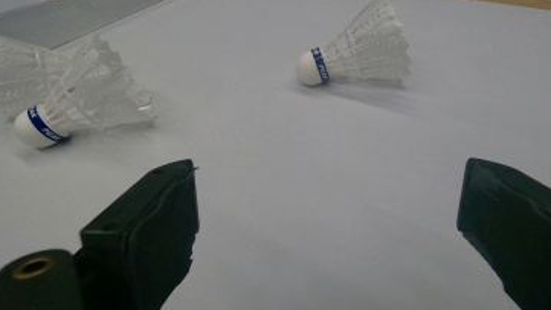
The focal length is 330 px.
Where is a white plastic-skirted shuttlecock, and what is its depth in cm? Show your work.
Location: (20, 67)
Edges: (4, 113), (25, 42)
Size in pixels = √((25 − 4)² + (113 − 42)²) = 74 px
True size ≈ 5.4 cm
Distance from the camera = focal length × true size ÷ size in pixels = 330 × 5.4 ÷ 74 = 24.1 cm
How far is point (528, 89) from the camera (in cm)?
24.8
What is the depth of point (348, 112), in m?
0.235
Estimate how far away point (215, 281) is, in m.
0.151
